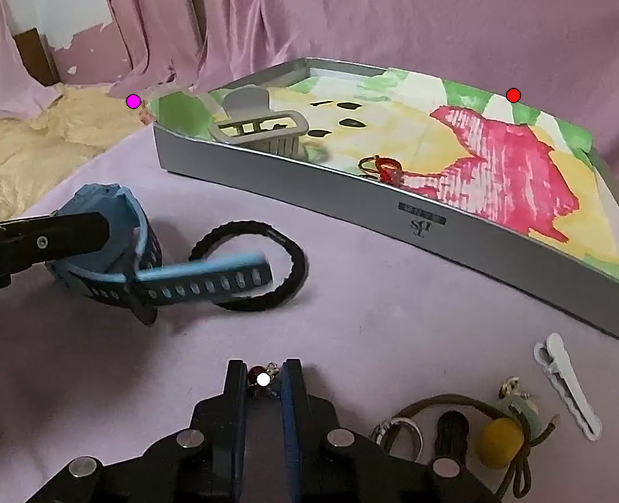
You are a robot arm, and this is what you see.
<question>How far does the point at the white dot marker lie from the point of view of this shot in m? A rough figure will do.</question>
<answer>0.12 m</answer>
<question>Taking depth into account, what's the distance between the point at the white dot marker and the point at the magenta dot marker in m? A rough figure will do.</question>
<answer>1.52 m</answer>
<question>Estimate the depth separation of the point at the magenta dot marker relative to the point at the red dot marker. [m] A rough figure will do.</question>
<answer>0.52 m</answer>
